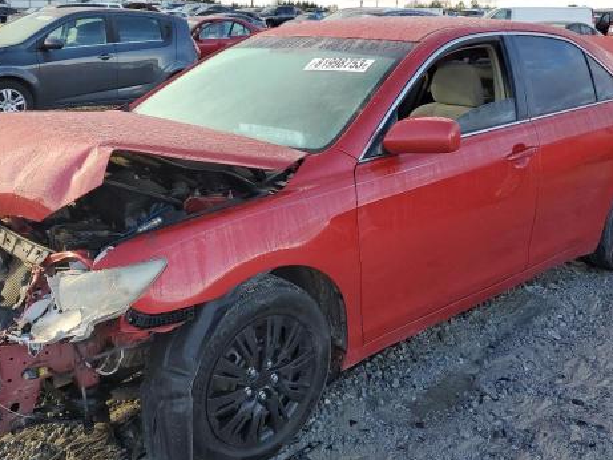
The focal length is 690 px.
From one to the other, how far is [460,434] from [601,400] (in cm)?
79

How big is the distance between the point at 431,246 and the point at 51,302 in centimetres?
171

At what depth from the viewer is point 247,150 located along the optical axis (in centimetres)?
257

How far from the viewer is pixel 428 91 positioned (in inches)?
145

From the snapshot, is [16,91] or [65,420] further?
[16,91]

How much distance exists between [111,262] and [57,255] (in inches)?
8.3

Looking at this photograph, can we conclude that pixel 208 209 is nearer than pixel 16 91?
Yes

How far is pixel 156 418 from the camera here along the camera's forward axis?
7.79ft

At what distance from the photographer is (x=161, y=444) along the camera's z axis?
2.39m

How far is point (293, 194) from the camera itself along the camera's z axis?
106 inches

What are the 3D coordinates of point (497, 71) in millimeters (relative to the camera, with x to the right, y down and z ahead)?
(1026, -853, 3749)

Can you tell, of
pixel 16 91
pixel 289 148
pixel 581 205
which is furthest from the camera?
pixel 16 91

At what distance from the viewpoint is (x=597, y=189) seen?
429 cm

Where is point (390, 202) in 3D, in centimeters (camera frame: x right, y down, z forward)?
(36, -12, 297)

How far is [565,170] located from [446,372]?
1347 mm

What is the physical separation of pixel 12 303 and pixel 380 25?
227 centimetres

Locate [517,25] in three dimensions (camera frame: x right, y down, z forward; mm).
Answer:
(1184, -1145, 3924)

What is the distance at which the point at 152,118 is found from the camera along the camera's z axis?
124 inches

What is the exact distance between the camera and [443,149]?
9.30ft

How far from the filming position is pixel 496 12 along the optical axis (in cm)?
1939

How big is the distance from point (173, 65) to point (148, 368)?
884 centimetres

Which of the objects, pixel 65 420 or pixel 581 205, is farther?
pixel 581 205

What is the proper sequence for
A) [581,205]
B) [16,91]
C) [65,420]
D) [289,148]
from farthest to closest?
[16,91] → [581,205] → [289,148] → [65,420]
